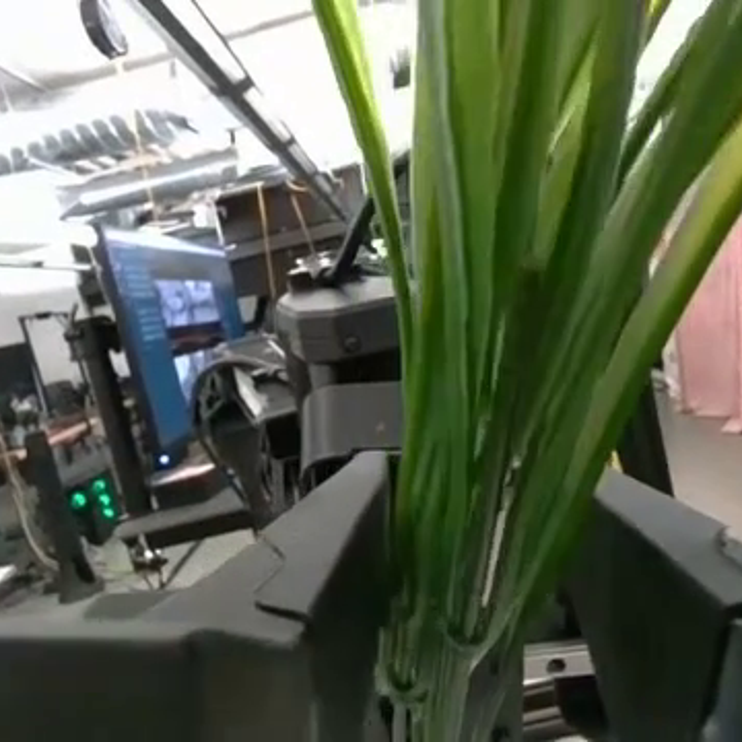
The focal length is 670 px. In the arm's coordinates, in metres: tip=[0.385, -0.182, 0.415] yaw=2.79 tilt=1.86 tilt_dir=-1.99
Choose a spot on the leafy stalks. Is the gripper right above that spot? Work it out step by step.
Leafy stalks: at (456, 310)
Spot straight below the gripper: (507, 647)
Gap right in the image ~ 0.002 m
Gap up in the image ~ -0.020 m (measured in the arm's xy plane; from this camera angle, the point appears above the landing spot)
Image right, in the arm's axes = (cos(yaw), sin(yaw)) = (cos(2.79), sin(2.79)) = (-0.939, 0.344)
Image up, in the arm's axes = (-sin(yaw), cos(yaw)) = (-0.344, -0.939)
Move = gap right * image right + gap up * image up = 0.002 * (-0.939, 0.344) + (-0.020) * (-0.344, -0.939) = (0.005, 0.019) m
Goal = tip + move = (0.385, -0.182) + (0.005, 0.019) = (0.390, -0.163) m
Length of the move = sqrt(0.005**2 + 0.019**2) = 0.01965 m
Lined up (within 0.02 m)? 0.01965 < 0.02, so yes
